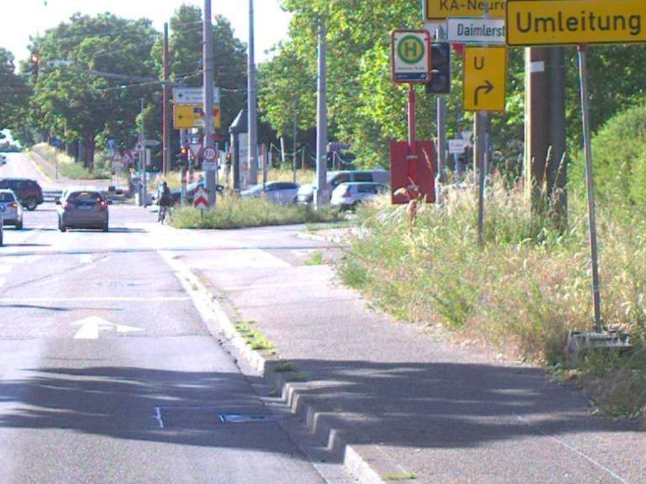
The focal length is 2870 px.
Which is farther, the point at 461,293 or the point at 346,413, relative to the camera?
the point at 461,293

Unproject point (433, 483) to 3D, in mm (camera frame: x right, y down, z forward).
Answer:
(539, 1171, 14071)

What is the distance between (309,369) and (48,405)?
2.93 metres

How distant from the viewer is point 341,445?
1739 centimetres

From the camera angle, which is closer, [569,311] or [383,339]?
[569,311]

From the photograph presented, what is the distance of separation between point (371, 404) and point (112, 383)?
3.88 metres

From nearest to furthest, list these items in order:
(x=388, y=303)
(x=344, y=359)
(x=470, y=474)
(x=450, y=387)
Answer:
(x=470, y=474)
(x=450, y=387)
(x=344, y=359)
(x=388, y=303)

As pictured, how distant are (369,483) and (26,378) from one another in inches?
313

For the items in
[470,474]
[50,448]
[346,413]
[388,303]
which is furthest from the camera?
[388,303]

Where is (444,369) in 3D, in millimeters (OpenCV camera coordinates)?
(905, 951, 21593)

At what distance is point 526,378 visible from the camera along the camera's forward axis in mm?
20283

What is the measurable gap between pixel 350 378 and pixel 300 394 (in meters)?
0.42

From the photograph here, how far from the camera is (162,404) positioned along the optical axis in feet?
65.8

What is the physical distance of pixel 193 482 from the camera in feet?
49.3

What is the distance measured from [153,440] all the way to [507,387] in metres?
3.29

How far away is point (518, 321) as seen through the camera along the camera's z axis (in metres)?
22.3

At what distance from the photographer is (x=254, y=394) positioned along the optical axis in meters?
21.1

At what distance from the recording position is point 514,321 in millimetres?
22516

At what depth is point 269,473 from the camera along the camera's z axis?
15610 mm

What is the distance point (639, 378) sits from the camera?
1776 cm

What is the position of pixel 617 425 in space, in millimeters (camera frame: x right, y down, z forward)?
(1697, 1057, 16747)

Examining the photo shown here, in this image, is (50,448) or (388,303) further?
(388,303)

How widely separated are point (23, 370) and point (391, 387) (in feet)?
15.3
